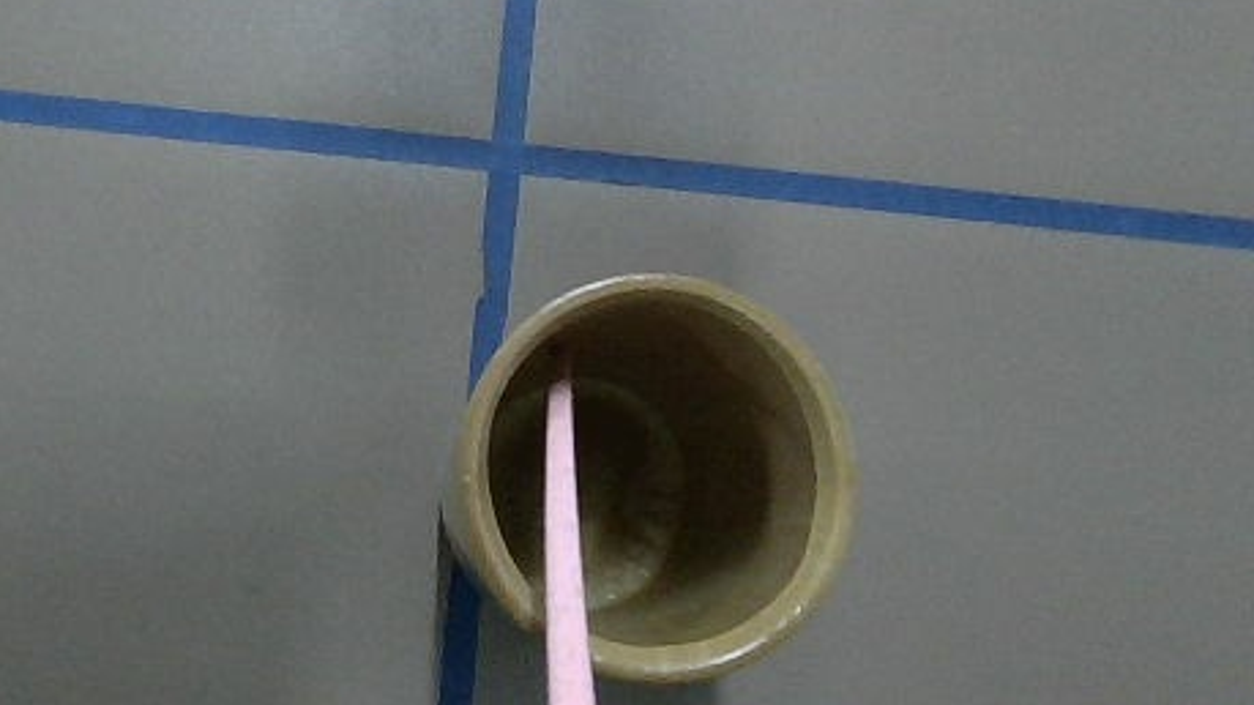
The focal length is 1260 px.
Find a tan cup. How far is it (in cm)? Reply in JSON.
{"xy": [698, 515], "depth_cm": 33.6}
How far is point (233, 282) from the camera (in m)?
0.387
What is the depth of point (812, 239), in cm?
39.7
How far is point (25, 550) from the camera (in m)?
0.371
